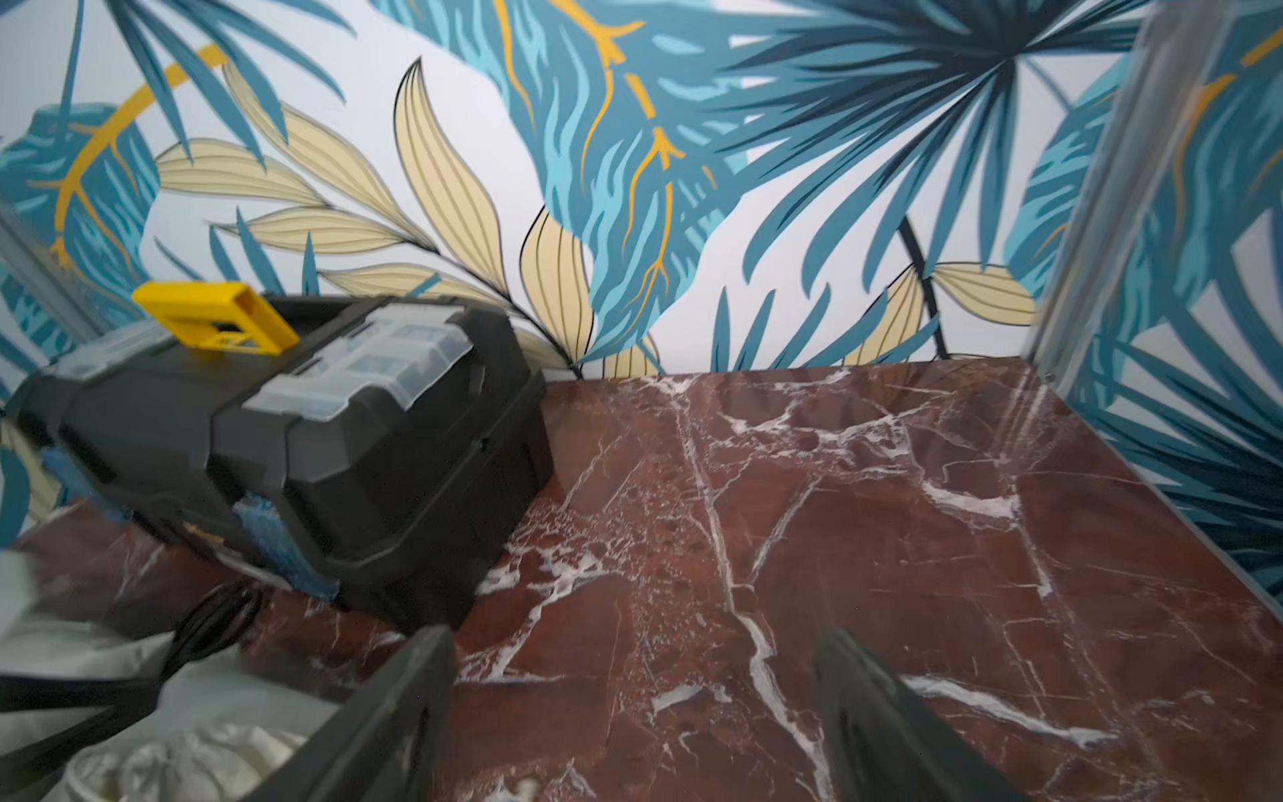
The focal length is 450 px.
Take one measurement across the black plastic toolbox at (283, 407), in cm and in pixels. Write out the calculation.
Real size ≈ 39.2 cm
Edge pixels: (106, 341), (530, 500)
Size in pixels = √((530 − 106)² + (500 − 341)²) = 453 px
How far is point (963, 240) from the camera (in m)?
0.467
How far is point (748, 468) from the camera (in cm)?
42.8
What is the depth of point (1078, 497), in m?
0.355
